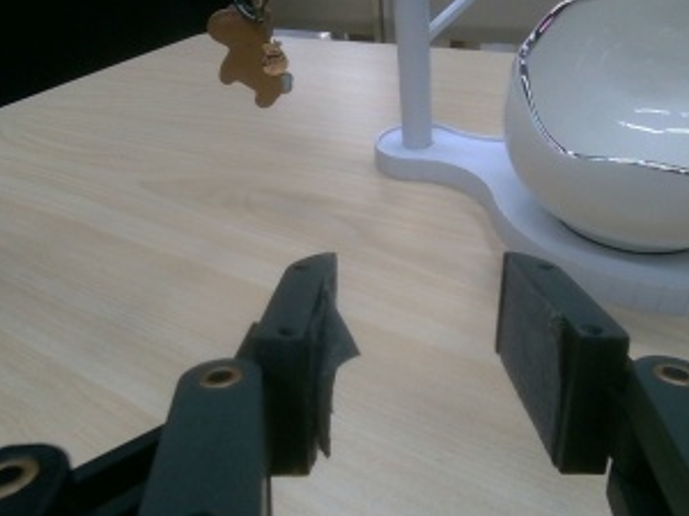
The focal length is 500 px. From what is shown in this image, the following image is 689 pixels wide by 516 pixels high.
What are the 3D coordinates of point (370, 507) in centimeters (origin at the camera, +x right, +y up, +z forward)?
(0.9, -8.1, 16.1)

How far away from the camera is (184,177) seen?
0.353 m

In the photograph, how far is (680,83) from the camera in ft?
0.774

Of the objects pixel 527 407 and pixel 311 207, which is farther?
pixel 311 207

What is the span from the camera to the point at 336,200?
12.13 inches

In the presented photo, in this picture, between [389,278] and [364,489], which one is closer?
[364,489]

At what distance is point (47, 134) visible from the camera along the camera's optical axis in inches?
17.28

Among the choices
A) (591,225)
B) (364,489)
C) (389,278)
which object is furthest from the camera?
(389,278)

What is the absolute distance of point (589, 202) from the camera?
196 mm

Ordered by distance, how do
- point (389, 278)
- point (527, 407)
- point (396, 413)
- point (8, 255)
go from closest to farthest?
point (527, 407) < point (396, 413) < point (389, 278) < point (8, 255)

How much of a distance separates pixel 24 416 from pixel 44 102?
40.6 centimetres

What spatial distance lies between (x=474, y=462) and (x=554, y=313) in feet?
0.360

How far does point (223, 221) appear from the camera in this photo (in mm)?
303

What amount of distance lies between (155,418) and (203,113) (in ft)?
1.031

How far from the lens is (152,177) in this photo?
357mm

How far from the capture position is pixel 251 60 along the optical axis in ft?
0.851

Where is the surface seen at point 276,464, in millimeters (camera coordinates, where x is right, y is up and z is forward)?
(-10, -32, 78)

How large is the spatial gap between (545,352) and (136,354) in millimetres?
194

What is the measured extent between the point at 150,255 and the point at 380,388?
15.9 centimetres

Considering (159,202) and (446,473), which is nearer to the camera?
(446,473)

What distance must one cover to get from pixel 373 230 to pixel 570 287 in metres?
0.197

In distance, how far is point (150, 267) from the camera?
0.905ft

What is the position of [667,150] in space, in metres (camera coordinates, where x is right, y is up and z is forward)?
(0.161, 0.054, 0.239)
